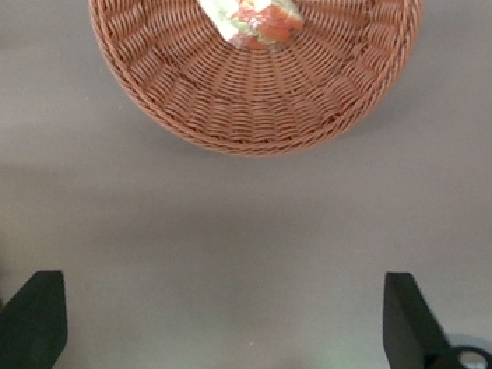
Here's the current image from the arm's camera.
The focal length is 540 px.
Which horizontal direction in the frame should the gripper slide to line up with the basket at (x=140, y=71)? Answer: left
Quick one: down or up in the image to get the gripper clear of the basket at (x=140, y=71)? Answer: down
